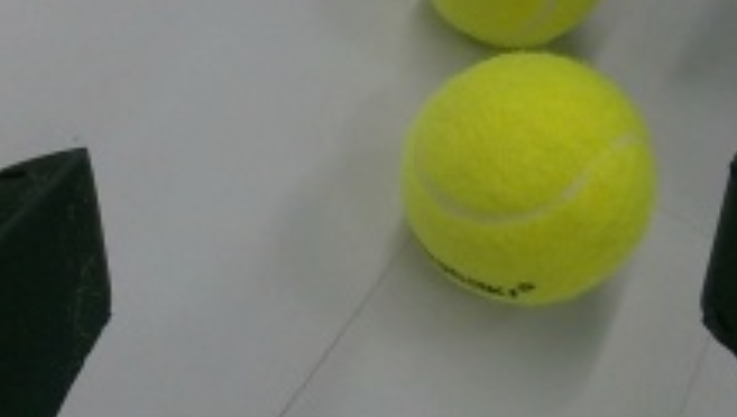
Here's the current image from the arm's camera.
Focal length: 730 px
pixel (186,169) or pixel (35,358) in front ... pixel (35,358)
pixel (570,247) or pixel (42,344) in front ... pixel (42,344)
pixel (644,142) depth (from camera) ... 18.3 cm
